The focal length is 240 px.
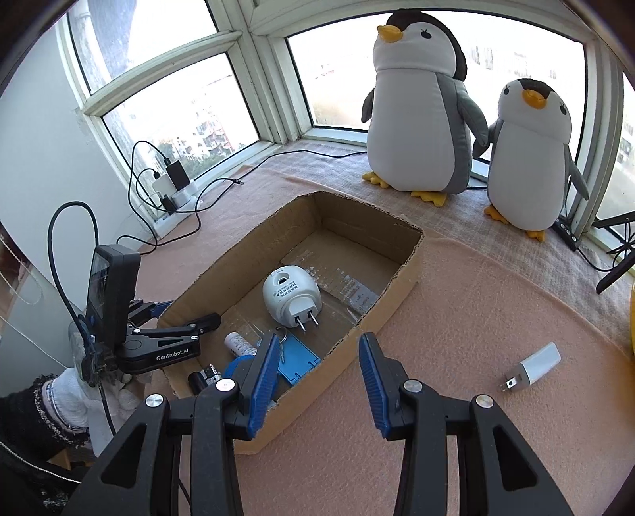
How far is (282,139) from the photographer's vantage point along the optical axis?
608 millimetres

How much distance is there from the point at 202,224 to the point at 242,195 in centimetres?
10.3

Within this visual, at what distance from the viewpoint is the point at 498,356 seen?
0.179 meters

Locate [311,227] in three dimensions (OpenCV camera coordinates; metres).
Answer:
(-0.010, -0.066, 0.329)

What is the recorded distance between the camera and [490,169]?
0.252 meters

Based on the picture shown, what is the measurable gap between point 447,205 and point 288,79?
501 millimetres

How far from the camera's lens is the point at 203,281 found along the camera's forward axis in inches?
10.06

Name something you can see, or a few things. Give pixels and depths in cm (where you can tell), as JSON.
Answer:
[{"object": "white tube", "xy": [238, 343], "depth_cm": 22.9}, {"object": "white charger plug", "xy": [534, 367]}, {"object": "blue card", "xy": [296, 361], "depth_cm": 22.0}, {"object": "open cardboard box", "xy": [401, 286], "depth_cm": 20.6}]

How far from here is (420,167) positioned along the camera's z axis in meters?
0.306

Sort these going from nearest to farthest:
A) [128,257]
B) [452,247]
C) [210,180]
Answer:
[128,257] < [452,247] < [210,180]

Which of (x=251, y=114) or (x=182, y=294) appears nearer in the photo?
(x=182, y=294)

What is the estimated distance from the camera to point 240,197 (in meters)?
0.472

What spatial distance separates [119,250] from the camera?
0.523 feet

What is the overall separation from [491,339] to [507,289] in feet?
0.221

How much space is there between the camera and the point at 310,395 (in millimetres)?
180

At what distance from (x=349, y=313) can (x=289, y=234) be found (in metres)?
0.132

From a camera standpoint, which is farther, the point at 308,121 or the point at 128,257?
the point at 308,121

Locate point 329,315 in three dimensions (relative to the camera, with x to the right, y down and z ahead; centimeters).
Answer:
(1.1, 4.0, 25.0)
